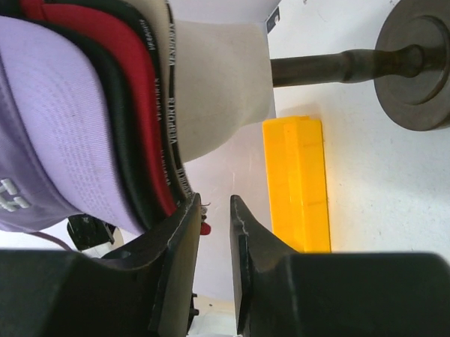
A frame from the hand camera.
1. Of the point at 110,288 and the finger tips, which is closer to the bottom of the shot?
The point at 110,288 is nearer the bottom of the shot than the finger tips.
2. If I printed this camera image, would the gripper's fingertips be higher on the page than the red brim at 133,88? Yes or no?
No.
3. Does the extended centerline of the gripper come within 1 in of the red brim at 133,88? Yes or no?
No
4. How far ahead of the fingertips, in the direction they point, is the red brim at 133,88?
Estimated 1 in.
